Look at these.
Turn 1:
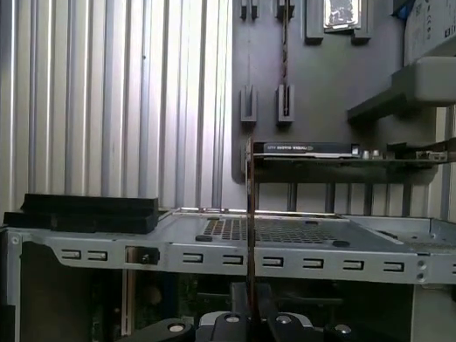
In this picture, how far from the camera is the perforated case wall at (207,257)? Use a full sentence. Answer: From where the picture was taken, the perforated case wall at (207,257) is about 7.4 inches away.
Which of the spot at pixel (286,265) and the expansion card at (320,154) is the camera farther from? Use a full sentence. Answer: Looking at the spot at pixel (286,265) and the expansion card at (320,154), the one further back is the expansion card at (320,154).
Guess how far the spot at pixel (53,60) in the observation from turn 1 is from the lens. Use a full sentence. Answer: The spot at pixel (53,60) in the observation from turn 1 is at a depth of 14.2 inches.
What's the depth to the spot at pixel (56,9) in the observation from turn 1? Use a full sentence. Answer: The picture puts the spot at pixel (56,9) in the observation from turn 1 at a depth of 14.2 inches.
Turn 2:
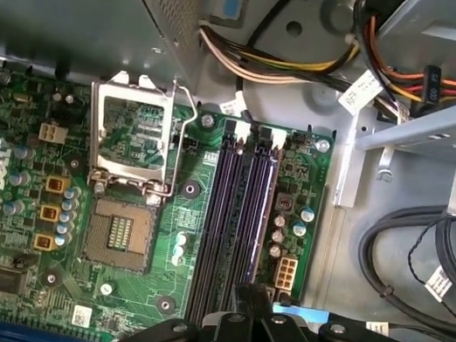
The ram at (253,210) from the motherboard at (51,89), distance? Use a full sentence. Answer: Going straight from the ram at (253,210) to the motherboard at (51,89) covers 5.8 inches.
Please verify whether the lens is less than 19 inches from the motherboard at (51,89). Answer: Yes
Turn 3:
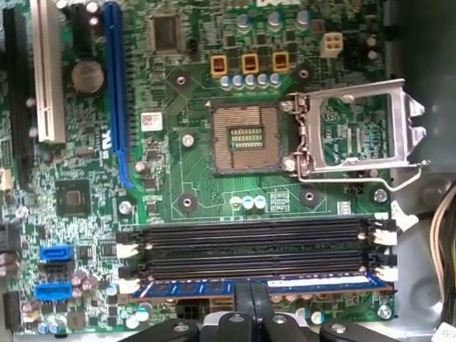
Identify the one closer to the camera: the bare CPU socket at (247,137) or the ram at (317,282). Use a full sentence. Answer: The bare CPU socket at (247,137) and the ram at (317,282) differ in depth, and the closer of them is the ram.
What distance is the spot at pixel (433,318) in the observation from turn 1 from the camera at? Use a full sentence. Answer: The distance from the camera to the spot at pixel (433,318) in the observation from turn 1 comes out to 7.9 inches.
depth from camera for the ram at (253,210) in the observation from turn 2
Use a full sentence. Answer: The depth of the ram at (253,210) in the observation from turn 2 is 8.2 inches.
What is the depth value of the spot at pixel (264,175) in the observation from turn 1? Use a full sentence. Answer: The distance between the lens and the spot at pixel (264,175) in the observation from turn 1 is 14.0 inches.
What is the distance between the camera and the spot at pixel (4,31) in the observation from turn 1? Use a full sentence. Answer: The picture puts the spot at pixel (4,31) in the observation from turn 1 at a depth of 14.3 inches.
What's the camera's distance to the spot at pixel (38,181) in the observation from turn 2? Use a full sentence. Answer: From where the picture was taken, the spot at pixel (38,181) in the observation from turn 2 is about 8.6 inches away.
